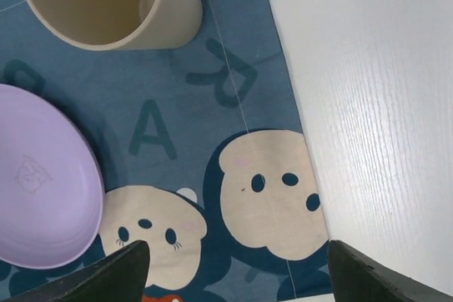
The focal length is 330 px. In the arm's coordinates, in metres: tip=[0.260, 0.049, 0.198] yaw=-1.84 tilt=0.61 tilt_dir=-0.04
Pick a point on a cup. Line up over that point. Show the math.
Cup: at (116, 17)
Going straight down, the gripper lands at: (267, 169)
Error right in the picture ≈ -0.119 m
Error up in the picture ≈ 0.126 m
Picture right, in the arm's axes = (cos(yaw), sin(yaw)) = (cos(-1.84), sin(-1.84)) = (-0.266, -0.964)
Picture up, in the arm's axes = (-sin(yaw), cos(yaw)) = (0.964, -0.266)
Move = error right × picture right + error up × picture up = -0.119 × (-0.266, -0.964) + 0.126 × (0.964, -0.266) = (0.153, 0.081) m
Target = tip + move = (0.260, 0.049) + (0.153, 0.081) = (0.413, 0.130) m
Distance to move = √(0.153² + 0.081²) = 0.173 m
Lined up already (within 0.02 m)? 0.173 ≥ 0.02, so no
